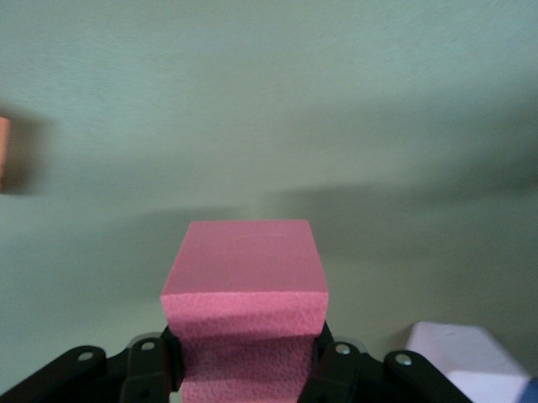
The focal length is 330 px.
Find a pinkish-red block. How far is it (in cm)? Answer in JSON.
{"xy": [245, 295], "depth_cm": 11.5}
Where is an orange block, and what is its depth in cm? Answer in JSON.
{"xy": [4, 123], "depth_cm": 23.9}
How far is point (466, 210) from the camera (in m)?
0.27
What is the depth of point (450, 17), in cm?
22.7
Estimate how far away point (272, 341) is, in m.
0.12
